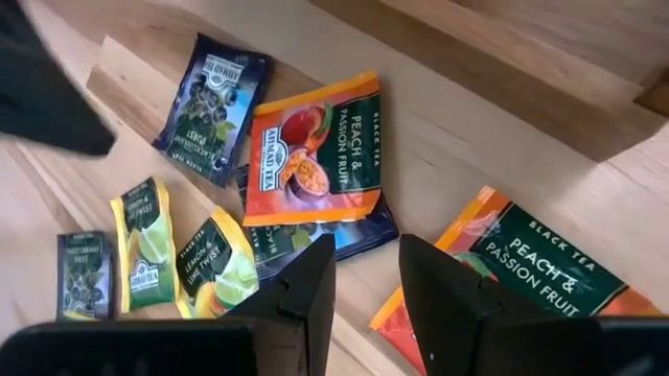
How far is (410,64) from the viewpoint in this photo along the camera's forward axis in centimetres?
14.9

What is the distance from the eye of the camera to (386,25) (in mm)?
154

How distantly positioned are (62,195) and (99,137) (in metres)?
0.216

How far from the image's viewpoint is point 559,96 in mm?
121

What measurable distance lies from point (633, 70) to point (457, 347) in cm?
11.4

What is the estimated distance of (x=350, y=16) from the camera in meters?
0.163

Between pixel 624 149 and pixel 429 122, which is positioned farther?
pixel 429 122

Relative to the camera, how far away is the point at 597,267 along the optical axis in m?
0.110

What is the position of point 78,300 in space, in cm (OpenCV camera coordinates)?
(-18.7, 7.9, 23.8)

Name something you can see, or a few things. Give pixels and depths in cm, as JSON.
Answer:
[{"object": "orange peach packet", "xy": [313, 146], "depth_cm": 15.8}]

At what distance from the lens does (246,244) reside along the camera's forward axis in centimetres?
17.8

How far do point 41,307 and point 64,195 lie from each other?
9.3 cm

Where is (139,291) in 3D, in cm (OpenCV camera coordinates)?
(-12.5, 6.3, 20.7)

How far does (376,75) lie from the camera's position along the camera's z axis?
0.497 feet

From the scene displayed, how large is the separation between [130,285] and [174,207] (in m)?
0.060

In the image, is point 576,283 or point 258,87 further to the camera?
point 258,87

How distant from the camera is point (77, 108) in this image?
10.9 cm

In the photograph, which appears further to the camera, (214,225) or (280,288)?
(214,225)
